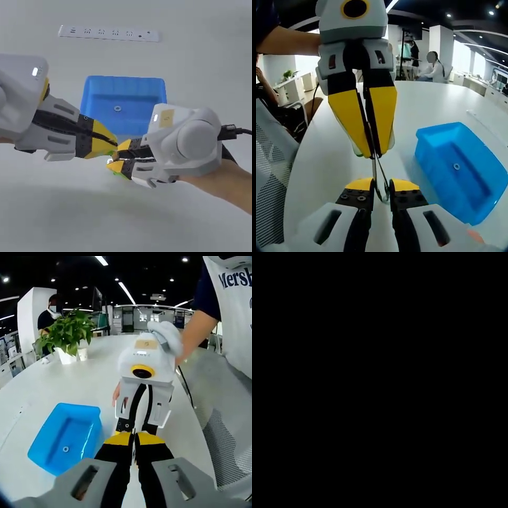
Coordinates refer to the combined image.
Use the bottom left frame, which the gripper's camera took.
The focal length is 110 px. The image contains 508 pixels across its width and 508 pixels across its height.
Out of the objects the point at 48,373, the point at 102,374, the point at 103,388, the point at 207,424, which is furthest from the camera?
the point at 48,373

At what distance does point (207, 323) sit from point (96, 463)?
305 millimetres

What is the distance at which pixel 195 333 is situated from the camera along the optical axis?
0.637 ft

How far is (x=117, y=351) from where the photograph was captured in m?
0.803

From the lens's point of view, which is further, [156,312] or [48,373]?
[156,312]

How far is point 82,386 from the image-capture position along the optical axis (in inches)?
15.99

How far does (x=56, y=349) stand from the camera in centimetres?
58.9

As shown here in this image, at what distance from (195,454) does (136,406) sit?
0.541ft

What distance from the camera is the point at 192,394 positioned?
1.074ft

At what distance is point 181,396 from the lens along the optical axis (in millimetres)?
326

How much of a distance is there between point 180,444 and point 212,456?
9.0cm

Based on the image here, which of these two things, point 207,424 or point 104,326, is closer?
point 207,424

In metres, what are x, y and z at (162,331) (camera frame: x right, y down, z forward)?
(0.043, -0.062, 0.119)

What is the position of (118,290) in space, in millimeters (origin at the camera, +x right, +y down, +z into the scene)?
(-400, -4087, 3738)

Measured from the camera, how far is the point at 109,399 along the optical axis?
0.335m

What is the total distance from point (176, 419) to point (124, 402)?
164 mm

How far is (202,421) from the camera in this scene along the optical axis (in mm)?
239
